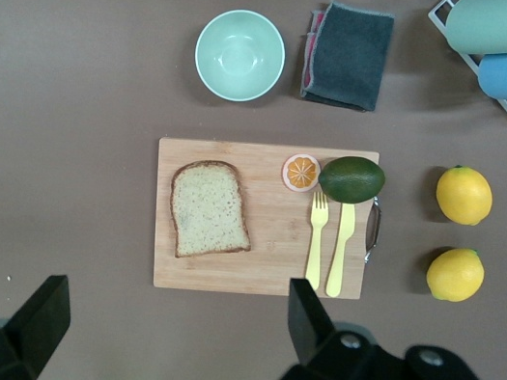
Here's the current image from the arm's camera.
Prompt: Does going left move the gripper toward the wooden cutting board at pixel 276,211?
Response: no

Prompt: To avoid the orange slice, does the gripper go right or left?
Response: left

